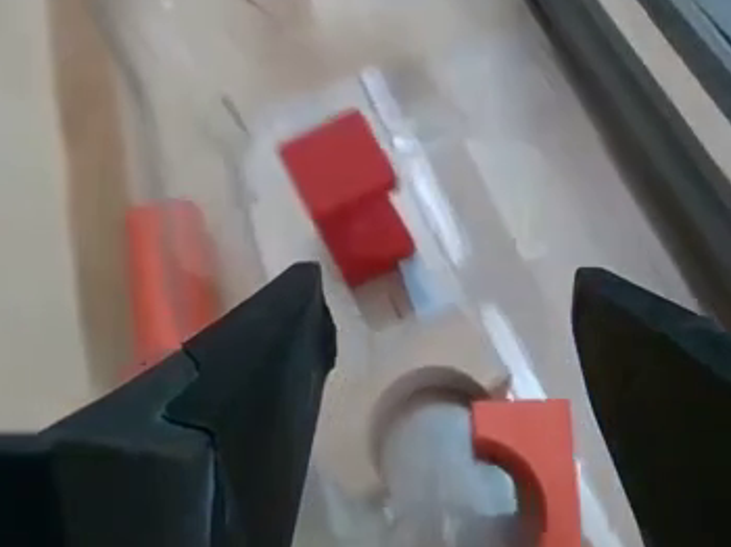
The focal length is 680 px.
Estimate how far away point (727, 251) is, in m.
0.23
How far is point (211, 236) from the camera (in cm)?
27.8
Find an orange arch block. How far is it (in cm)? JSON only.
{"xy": [533, 449], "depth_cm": 18.0}
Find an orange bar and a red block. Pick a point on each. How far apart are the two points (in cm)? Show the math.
Orange bar: pixel (166, 278), depth ≈ 24.1 cm
Red block: pixel (347, 195), depth ≈ 20.7 cm
Offset in the image plane ≈ 7.4 cm
Depth offset = 24.1 - 20.7 = 3.4 cm
Straight-line distance = sqrt(offset in the image plane^2 + depth offset^2) = sqrt(7.4^2 + 3.4^2) = 8.1 cm
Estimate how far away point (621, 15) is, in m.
0.28
